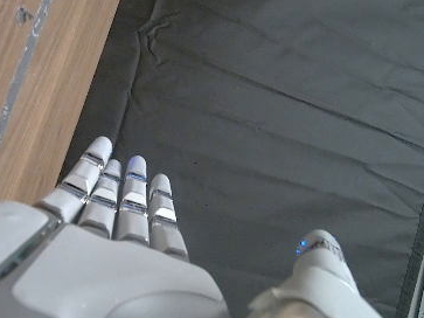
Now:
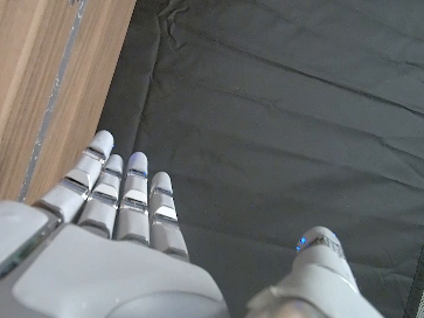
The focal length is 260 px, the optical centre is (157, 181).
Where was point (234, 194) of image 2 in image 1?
[215, 220]
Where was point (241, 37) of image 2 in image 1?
[225, 57]
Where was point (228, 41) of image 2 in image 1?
[211, 60]
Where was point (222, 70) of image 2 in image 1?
[205, 90]
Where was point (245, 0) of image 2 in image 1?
[230, 18]
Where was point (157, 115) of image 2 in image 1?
[135, 135]
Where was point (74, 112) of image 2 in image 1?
[34, 138]
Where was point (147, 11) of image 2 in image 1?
[127, 25]
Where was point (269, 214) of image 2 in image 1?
[252, 242]
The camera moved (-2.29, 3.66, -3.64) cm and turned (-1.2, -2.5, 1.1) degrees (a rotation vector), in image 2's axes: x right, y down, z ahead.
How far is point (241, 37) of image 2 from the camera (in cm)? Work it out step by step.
Match in image 1: (225, 57)
Lens distortion: small, but non-square pixels can throw off triangulation
Depth by eye ≈ 58.6 cm
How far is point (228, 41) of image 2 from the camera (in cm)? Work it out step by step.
Match in image 1: (211, 60)
Lens distortion: small, but non-square pixels can throw off triangulation
Depth by eye ≈ 58.3 cm
